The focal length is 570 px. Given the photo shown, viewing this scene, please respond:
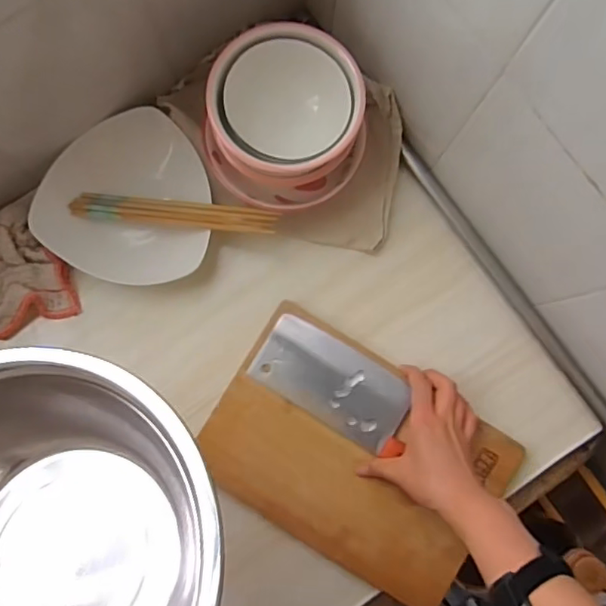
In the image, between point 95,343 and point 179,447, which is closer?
point 179,447

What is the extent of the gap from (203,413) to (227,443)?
46 millimetres

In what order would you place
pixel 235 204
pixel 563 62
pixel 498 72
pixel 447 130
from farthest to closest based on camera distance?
pixel 235 204
pixel 447 130
pixel 498 72
pixel 563 62

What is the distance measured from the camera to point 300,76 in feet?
1.909

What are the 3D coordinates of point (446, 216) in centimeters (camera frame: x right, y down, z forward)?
(16.6, -9.9, 65.9)

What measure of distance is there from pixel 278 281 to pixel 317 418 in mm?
161

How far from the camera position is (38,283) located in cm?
64.1

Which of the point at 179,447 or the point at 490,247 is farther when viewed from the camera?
the point at 490,247

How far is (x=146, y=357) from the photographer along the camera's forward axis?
2.154 feet

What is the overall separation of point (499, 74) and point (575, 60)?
0.265 feet

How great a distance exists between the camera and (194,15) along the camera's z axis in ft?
1.968

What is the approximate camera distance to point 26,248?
2.089 feet

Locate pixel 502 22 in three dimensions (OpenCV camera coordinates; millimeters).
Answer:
(144, -203, 412)

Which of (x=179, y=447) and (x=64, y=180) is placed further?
(x=64, y=180)

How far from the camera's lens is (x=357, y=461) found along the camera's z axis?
2.027 feet

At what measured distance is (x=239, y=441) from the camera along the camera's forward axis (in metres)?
0.612

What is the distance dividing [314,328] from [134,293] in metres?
0.214

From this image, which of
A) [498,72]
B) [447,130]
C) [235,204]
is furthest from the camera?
[235,204]

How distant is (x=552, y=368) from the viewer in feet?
2.110

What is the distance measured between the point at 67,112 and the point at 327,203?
30.2 centimetres

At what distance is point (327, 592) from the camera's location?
2.037 feet

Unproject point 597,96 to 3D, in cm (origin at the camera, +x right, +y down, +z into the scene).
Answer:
(19.8, -13.9, 38.4)

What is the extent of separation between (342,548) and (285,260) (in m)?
0.321
